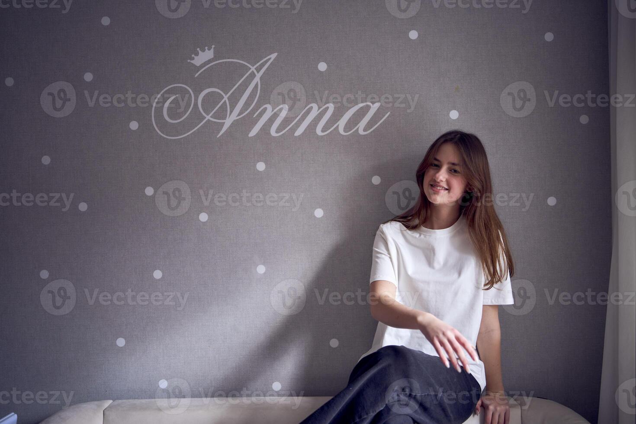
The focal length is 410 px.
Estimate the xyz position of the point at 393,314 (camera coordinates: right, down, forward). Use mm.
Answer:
(231, 313, 1241)

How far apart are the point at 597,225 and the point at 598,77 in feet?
1.74

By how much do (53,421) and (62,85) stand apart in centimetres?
118

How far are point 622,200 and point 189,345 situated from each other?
1556 millimetres

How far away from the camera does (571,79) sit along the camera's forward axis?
1.47 meters

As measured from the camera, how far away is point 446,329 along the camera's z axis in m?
1.11

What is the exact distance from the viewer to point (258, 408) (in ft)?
4.75

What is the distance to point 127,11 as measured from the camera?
1513 millimetres

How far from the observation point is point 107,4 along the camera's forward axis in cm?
152

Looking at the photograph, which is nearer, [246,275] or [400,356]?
[400,356]

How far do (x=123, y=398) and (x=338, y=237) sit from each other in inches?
40.1

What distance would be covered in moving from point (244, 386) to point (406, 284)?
717 millimetres

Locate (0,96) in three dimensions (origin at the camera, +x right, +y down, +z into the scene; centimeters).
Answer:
(-120, -43, 154)

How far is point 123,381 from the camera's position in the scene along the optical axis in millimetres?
1537

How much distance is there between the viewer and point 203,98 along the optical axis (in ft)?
4.95

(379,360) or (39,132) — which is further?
(39,132)

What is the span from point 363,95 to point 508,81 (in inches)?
20.6

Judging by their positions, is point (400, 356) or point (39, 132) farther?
point (39, 132)

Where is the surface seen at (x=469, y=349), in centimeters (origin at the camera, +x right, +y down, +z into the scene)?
(41, 37, 109)

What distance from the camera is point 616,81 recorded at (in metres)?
1.32

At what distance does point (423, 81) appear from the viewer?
1.48 metres
